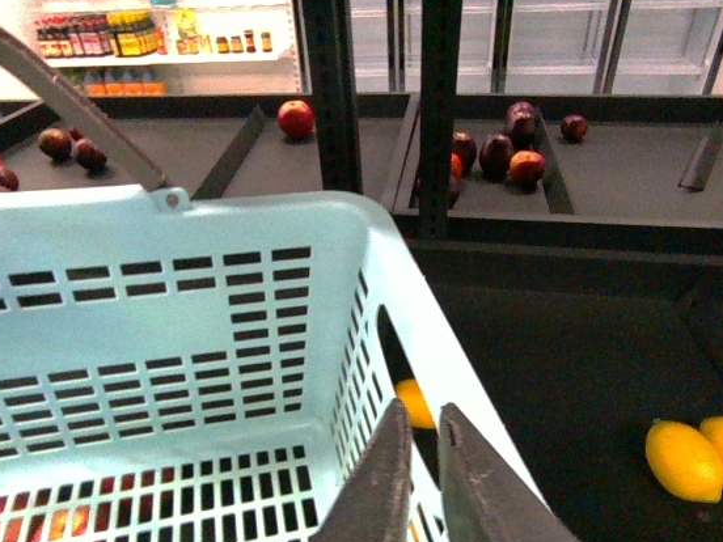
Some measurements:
- the basket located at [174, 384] distance (gripper tips) (centimeters): 30.6
